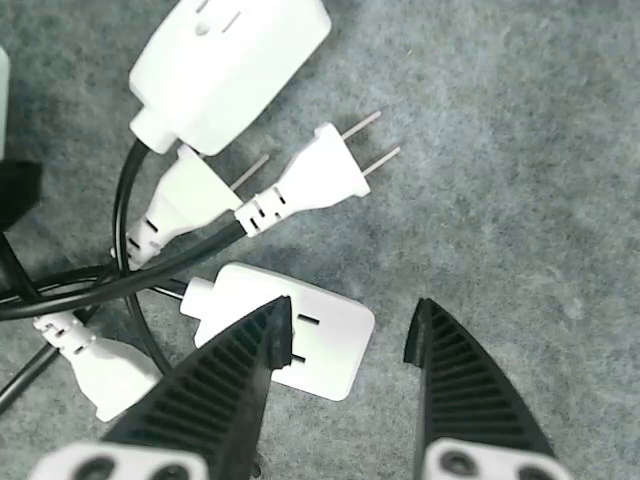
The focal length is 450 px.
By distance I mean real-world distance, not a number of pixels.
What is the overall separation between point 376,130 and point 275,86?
0.039 metres

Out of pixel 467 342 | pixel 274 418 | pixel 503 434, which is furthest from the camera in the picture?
pixel 274 418

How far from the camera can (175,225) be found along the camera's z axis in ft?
0.434

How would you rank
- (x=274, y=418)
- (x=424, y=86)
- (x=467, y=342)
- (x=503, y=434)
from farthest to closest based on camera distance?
1. (x=274, y=418)
2. (x=424, y=86)
3. (x=467, y=342)
4. (x=503, y=434)

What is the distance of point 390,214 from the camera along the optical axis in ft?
0.495

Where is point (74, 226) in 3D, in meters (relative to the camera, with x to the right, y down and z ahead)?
(-0.080, -0.004, 0.143)

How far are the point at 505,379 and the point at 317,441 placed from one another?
0.095 metres

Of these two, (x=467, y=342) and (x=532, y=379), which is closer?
(x=467, y=342)

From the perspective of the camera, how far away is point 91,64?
0.133 metres

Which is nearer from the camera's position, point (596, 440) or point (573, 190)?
point (573, 190)

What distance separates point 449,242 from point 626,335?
3.12 inches

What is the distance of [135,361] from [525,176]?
0.143 m

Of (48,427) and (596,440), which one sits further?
(596,440)

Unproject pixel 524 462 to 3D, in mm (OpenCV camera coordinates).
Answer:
(32, 37, 75)

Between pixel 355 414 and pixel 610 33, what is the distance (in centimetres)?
15.5

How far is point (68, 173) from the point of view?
0.456 feet

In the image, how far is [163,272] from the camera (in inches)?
4.93

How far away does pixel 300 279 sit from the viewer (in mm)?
153

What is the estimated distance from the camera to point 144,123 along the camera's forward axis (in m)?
0.118

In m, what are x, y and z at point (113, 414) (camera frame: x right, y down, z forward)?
(-0.069, 0.056, 0.145)

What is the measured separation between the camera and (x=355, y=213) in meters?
0.150

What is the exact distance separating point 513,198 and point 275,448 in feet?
0.404

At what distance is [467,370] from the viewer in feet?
0.320
